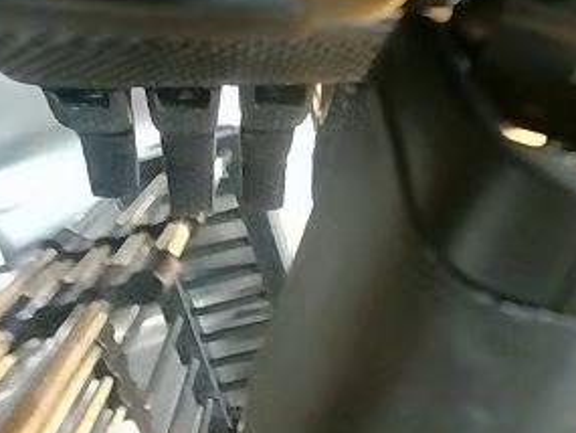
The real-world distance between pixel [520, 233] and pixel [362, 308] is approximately 0.6 in.
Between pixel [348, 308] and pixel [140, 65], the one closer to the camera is pixel [348, 308].
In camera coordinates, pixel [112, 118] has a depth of 5.3 in.
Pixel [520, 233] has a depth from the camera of 1.8 in.
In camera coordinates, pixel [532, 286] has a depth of 1.8 in.
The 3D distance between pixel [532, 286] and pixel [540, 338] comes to 0.2 in.
